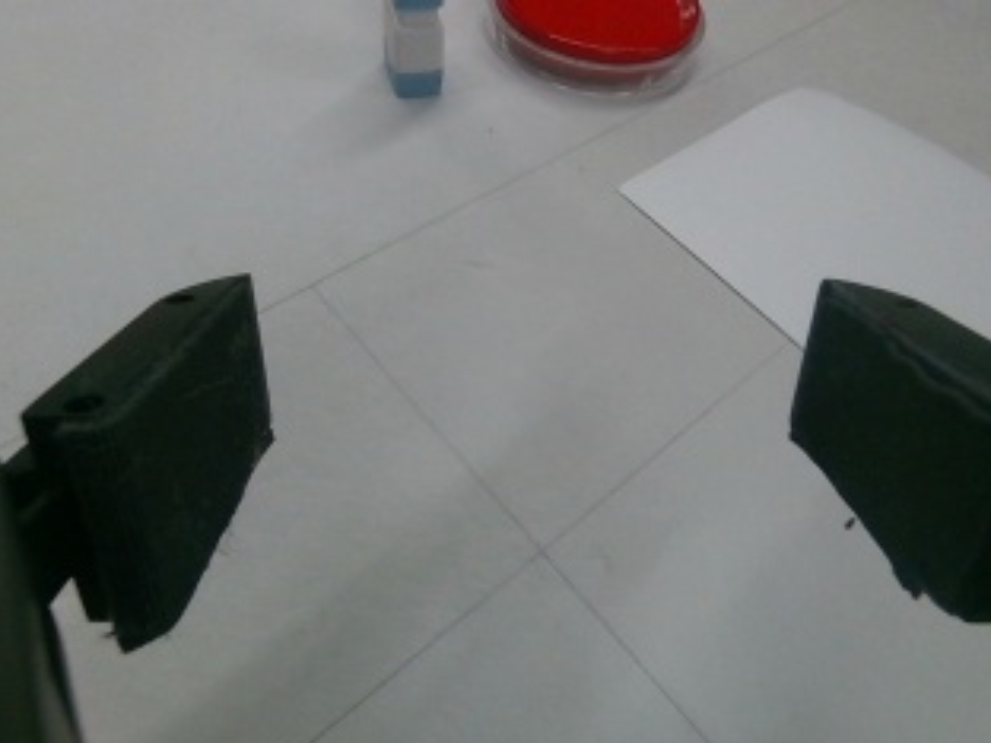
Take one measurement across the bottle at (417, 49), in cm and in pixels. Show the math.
Real size ≈ 1.8 cm
Endpoints: (385, 49), (443, 49)
Size in the image = 443 - 385 = 58 px
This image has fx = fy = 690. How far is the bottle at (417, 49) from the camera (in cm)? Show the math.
Distance from the camera = focal length * real size / size in the image = 690 * 1.8 / 58 = 21.4 cm
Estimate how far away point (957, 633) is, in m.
0.152
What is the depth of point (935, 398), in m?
0.077
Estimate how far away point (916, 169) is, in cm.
23.0
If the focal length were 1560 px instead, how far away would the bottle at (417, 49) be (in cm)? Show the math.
Distance from the camera = focal length * real size / size in the image = 1560 * 1.8 / 58 = 48.4 cm
